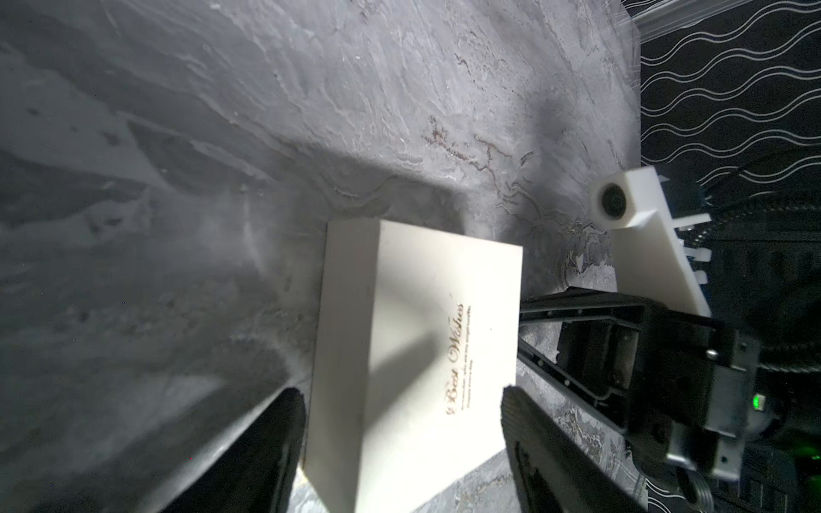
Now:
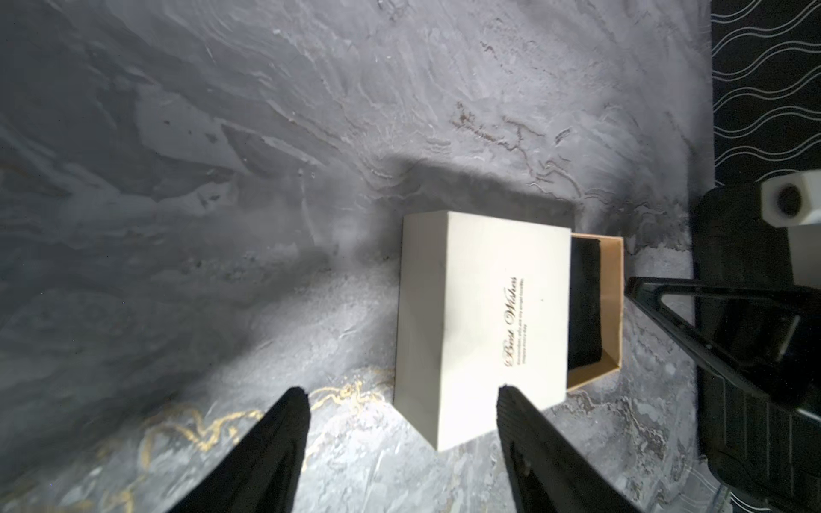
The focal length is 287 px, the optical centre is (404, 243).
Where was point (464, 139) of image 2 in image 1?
[436, 156]
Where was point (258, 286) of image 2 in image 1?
[178, 339]
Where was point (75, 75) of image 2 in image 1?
out of view
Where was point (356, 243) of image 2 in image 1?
[313, 275]
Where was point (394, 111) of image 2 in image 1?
[362, 120]
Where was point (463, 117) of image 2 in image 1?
[436, 132]
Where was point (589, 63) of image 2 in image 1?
[550, 88]
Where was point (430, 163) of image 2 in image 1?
[401, 181]
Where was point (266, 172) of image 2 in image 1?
[194, 188]
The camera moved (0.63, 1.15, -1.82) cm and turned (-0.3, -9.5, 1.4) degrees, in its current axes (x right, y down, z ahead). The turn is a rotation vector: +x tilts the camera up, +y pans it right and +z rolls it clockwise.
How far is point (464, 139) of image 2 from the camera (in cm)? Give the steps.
Match in image 1: (436, 156)
Lens distortion: small
Without the rotation = (436, 156) rotated by (0.3, 9.5, -1.4) degrees = (483, 150)
Parallax in x = 483 − 464 = 19 px
Pixels from centre = 483 − 404 = 79 px
Depth = (focal length × move right − pixels from centre × move ahead) ÷ parallax = (287 × 0.63 − 79 × (-1.82)) ÷ 19 = (180.81 − (-143.78)) ÷ 19 = 324.59 ÷ 19 = 17.1 cm
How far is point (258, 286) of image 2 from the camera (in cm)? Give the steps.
Match in image 1: (178, 339)
Lens distortion: small
Without the rotation = (178, 339) rotated by (0.3, 9.5, -1.4) degrees = (249, 332)
Parallax in y = 332 − 286 = 46 px
Pixels from centre = 332 − 243 = 89 px
Depth = (focal length × move down − pixels from centre × move ahead) ÷ parallax = (287 × 1.15 − 89 × (-1.82)) ÷ 46 = (330.05 − (-161.98)) ÷ 46 = 492.03 ÷ 46 = 10.7 cm
